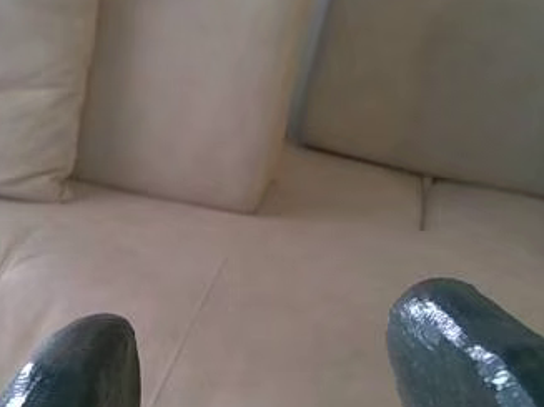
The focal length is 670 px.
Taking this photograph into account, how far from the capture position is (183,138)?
3.369 feet

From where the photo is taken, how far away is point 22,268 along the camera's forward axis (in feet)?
2.722

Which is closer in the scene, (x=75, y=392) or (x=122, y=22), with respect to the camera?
(x=75, y=392)

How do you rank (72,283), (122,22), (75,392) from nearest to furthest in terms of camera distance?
(75,392), (72,283), (122,22)

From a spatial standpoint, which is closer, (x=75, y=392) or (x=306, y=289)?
(x=75, y=392)

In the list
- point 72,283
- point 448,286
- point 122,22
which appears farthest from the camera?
point 122,22

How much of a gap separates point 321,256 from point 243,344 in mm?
228

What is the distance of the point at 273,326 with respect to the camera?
0.813 metres

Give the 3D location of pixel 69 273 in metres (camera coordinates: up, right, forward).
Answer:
(-0.089, -0.258, 0.834)

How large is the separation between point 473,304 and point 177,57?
0.967m

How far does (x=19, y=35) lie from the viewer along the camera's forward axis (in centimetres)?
93.2

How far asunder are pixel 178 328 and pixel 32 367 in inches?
28.51

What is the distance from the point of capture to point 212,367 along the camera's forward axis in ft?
2.409

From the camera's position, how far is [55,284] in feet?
2.670

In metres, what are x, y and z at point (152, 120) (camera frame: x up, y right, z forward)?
(0.125, -0.183, 1.027)

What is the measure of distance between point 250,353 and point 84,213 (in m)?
0.349

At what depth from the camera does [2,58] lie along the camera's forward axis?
92.9cm

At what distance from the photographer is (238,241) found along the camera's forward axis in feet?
3.148

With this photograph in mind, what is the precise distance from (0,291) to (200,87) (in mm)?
422

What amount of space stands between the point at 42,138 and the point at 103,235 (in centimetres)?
17.2

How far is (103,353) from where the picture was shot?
3.14 inches

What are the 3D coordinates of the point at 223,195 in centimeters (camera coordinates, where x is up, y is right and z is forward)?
(1.1, -7.5, 103.7)
